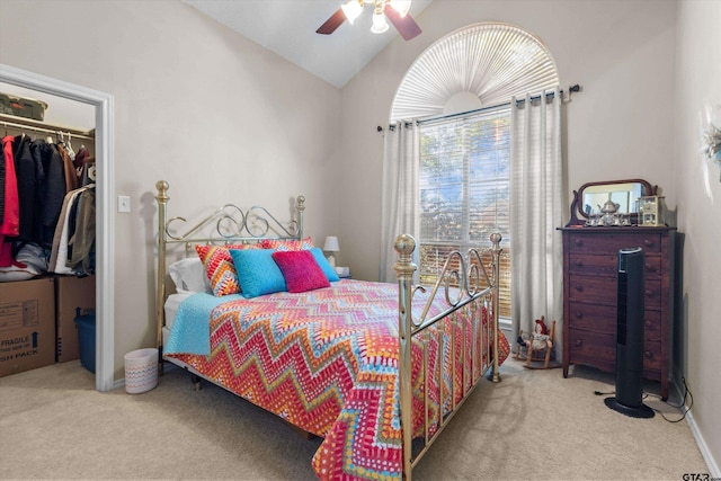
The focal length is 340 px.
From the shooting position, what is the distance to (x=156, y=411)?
2027mm

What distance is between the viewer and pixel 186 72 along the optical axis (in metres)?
2.71

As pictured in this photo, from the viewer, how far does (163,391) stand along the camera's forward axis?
7.52 feet

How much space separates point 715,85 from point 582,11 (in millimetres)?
1636

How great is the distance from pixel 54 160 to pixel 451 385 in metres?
3.28

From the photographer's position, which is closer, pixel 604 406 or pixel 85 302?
pixel 604 406

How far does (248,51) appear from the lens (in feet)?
10.4

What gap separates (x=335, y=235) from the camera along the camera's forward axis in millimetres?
4191

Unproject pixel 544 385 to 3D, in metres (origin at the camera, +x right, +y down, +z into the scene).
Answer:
(1.27, 1.00, 2.35)

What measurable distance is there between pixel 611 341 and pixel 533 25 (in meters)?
2.67

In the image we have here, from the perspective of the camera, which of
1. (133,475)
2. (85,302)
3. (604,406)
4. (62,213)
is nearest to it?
(133,475)

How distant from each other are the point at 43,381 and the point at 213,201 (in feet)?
5.77

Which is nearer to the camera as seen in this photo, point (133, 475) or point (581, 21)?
point (133, 475)

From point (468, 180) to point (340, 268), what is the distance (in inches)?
63.1

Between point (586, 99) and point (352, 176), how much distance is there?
7.88 feet

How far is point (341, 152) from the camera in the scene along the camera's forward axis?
13.9ft

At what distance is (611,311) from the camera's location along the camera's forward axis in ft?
7.70

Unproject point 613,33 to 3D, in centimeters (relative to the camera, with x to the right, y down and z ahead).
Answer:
(198, -162, 267)

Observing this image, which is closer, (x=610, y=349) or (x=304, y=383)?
(x=304, y=383)

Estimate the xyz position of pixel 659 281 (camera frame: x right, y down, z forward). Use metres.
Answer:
(1.91, 0.26, 2.19)

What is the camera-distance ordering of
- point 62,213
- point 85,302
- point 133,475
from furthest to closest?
point 85,302, point 62,213, point 133,475

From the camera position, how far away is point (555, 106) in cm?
283

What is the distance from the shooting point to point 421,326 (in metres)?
1.40
